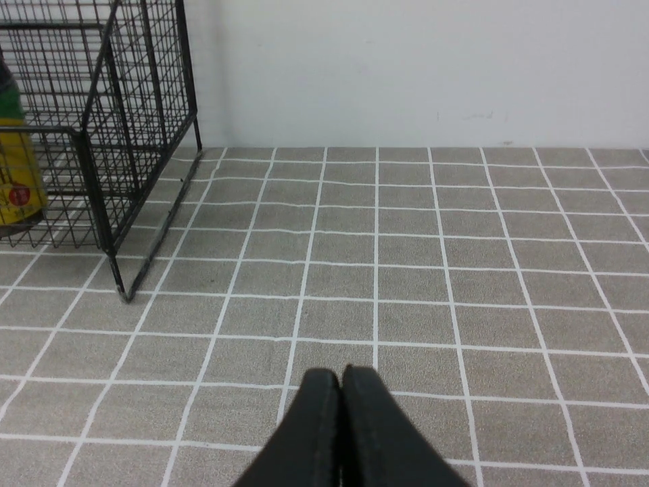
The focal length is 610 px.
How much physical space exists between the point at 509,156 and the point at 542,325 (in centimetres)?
24.0

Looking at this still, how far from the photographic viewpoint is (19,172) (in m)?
0.384

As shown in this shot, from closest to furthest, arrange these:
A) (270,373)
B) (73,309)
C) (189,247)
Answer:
(270,373) < (73,309) < (189,247)

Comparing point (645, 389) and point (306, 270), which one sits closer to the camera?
point (645, 389)

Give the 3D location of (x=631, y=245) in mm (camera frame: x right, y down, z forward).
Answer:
(218, 2, 439)

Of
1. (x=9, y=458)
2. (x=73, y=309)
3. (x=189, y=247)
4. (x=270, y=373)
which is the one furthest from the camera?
(x=189, y=247)

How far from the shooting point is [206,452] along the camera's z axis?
0.296m

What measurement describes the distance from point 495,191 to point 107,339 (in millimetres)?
324

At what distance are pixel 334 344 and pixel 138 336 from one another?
0.391 feet

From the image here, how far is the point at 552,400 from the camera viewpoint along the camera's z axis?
0.319 m

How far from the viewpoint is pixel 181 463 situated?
291 mm

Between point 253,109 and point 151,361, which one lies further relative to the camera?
point 253,109

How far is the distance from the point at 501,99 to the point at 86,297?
392 millimetres

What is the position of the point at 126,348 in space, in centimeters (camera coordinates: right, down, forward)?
(-11.7, 6.2, 36.1)

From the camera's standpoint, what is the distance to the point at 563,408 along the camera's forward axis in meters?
0.314

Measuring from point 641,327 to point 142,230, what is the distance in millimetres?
348

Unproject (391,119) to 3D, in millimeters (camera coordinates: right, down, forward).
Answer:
(63, -117, 579)

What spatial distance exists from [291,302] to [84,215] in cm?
20.3

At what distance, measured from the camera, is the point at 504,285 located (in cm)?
40.3

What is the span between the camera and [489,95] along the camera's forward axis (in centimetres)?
56.1

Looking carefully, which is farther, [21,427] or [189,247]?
[189,247]

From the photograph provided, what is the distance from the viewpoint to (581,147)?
581 mm

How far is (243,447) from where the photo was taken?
29.8cm
